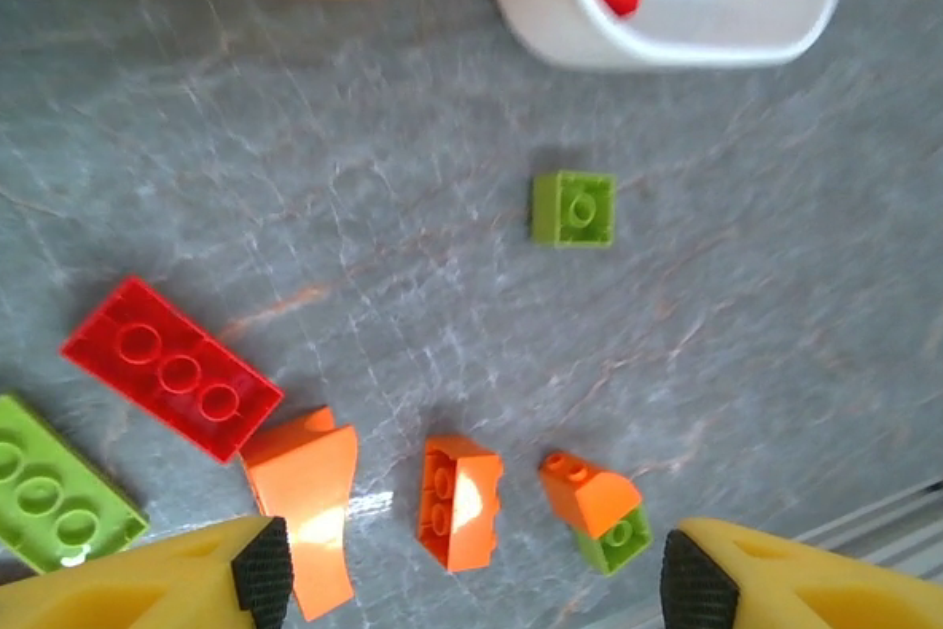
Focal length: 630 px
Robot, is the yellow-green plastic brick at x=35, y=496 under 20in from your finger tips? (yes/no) Yes.
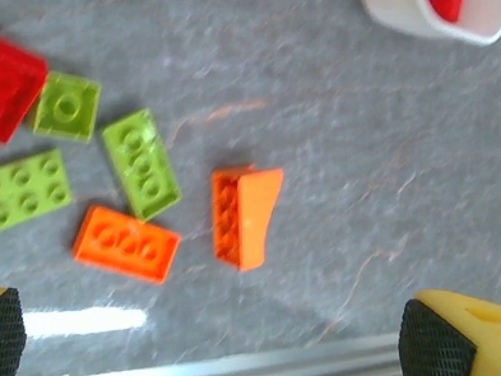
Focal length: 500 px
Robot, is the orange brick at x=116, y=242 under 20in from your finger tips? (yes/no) Yes.
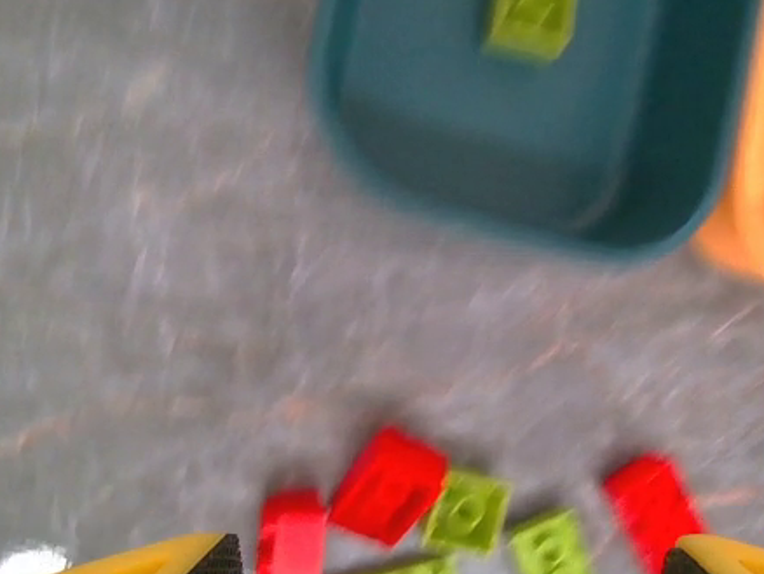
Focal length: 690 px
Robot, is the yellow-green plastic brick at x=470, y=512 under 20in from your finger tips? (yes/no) Yes.
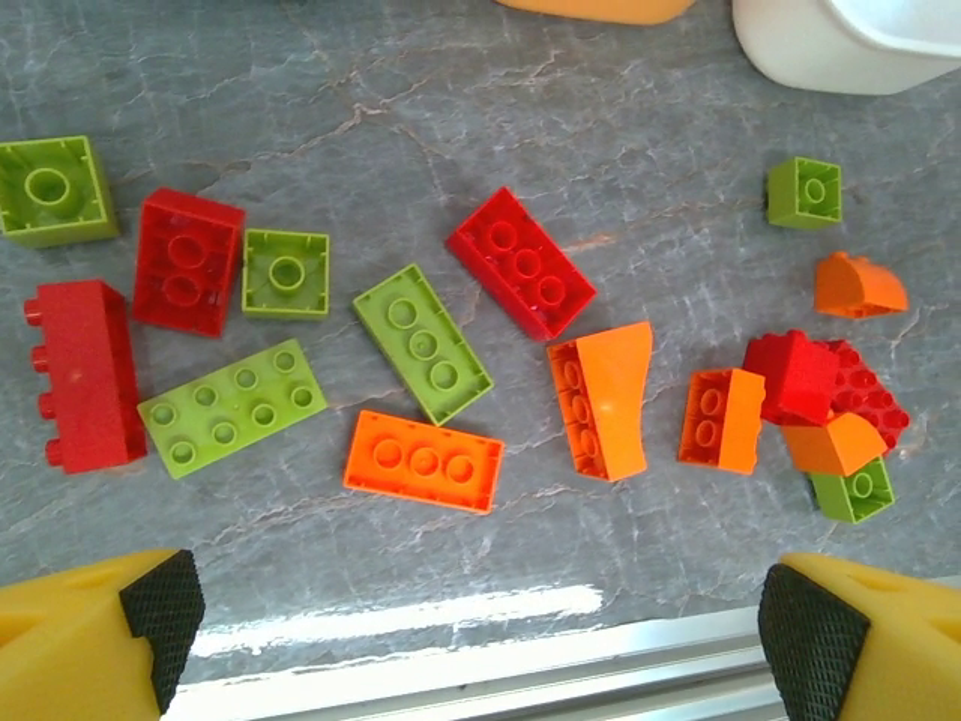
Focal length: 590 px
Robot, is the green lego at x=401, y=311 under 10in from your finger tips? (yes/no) Yes.
